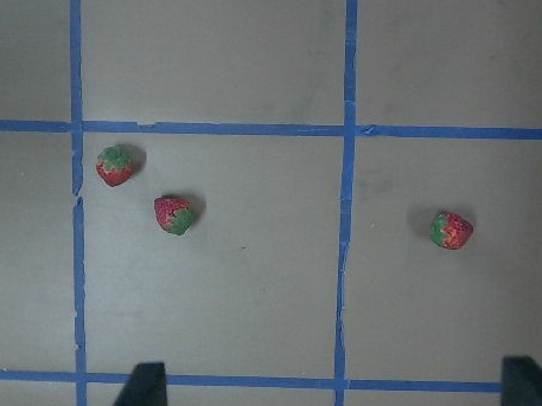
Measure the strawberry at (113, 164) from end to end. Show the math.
True size ≈ 3.1 cm
Endpoints: (101, 152), (127, 178)
Size in pixels = √((127 - 101)² + (178 - 152)²) = 37 px
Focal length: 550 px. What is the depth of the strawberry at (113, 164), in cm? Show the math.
Depth = focal length · true size / size in pixels = 550 · 3.1 / 37 = 46.1 cm
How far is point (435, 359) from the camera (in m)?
0.510
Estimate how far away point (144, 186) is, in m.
0.496
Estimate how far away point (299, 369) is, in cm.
51.2
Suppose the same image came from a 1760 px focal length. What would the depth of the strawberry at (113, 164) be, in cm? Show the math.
Depth = focal length · true size / size in pixels = 1760 · 3.1 / 37 = 147.5 cm
